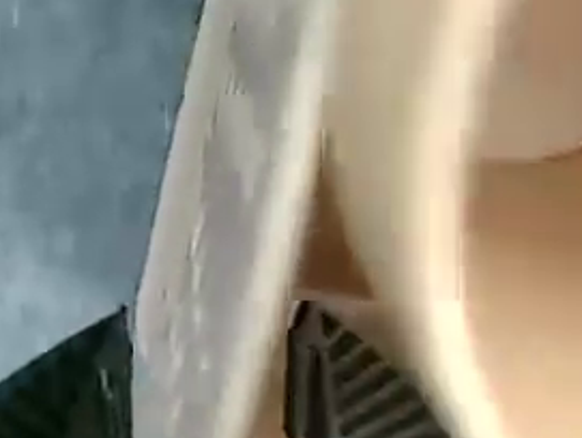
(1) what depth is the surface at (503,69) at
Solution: Approx. 23 centimeters.
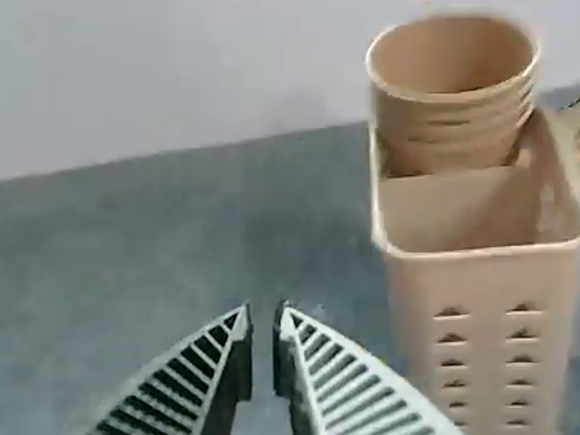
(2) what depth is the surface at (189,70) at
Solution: Approx. 54 centimeters.
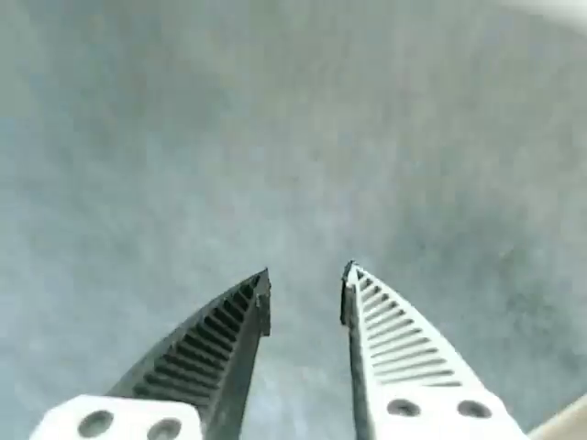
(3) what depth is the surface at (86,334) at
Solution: Approx. 26 centimeters.
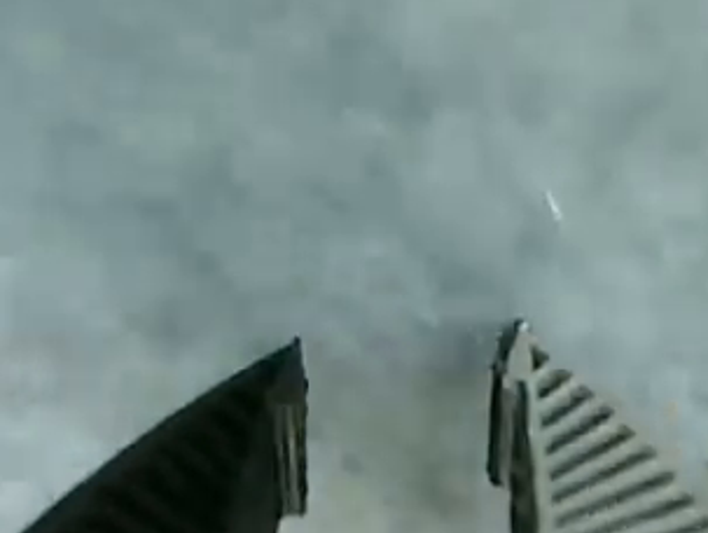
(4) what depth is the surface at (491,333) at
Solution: Approx. 13 centimeters.
